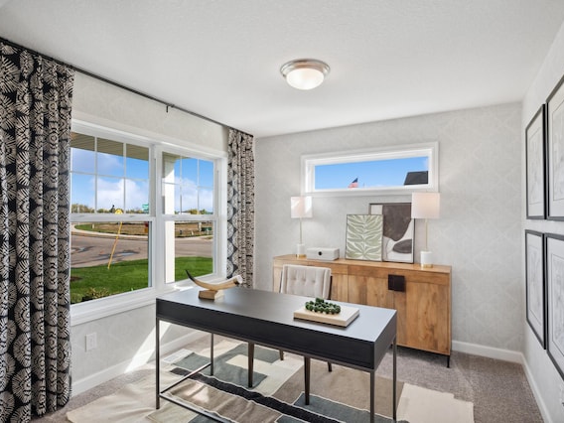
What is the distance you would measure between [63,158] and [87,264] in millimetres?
2528

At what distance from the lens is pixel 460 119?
3.35 meters

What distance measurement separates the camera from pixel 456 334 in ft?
10.9

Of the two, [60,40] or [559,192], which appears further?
[60,40]

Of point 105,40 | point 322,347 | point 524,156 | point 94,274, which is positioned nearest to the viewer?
point 322,347

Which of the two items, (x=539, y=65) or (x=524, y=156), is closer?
(x=539, y=65)

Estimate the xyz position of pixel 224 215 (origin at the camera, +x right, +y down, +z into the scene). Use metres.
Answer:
(-0.71, 0.06, 4.14)

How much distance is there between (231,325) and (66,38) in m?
2.07

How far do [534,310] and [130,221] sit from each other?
11.3 feet

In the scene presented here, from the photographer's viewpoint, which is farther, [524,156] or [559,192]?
[524,156]

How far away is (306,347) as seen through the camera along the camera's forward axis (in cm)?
173

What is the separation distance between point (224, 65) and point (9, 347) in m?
2.34

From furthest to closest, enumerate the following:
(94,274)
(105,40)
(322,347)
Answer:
(94,274) > (105,40) > (322,347)

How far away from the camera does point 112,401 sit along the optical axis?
2416 millimetres

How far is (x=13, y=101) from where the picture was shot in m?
2.16

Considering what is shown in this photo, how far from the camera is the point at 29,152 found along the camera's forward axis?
7.28ft

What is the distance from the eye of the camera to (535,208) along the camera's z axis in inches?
92.9

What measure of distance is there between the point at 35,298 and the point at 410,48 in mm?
2974

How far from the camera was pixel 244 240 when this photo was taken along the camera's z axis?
423 centimetres

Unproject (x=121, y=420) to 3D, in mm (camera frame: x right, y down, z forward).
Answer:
(-1060, 1385, 2199)

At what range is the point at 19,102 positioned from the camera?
2160mm

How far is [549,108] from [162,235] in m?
3.31

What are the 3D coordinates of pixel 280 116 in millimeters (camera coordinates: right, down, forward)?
(-14, -1053, 3639)
